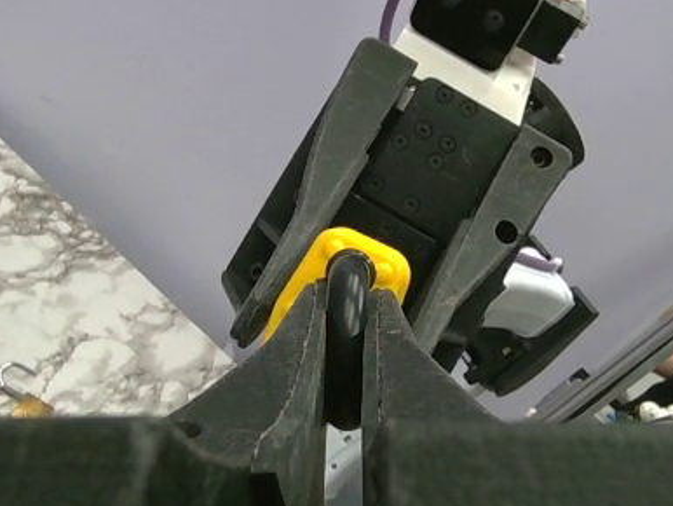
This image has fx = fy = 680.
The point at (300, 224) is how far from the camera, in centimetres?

19.7 cm.

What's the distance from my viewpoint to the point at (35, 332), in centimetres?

76.2 cm.

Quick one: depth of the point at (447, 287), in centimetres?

I'd estimate 19.9 cm.

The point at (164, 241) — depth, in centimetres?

It's 97.0 cm away.

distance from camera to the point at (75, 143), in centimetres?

That's 95.1 cm.

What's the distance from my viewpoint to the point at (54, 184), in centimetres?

The point at (54, 184) sits about 98.0 cm away.

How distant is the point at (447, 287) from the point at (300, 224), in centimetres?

approx 4.6 cm

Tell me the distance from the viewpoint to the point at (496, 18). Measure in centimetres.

Roughly 24.4 cm.

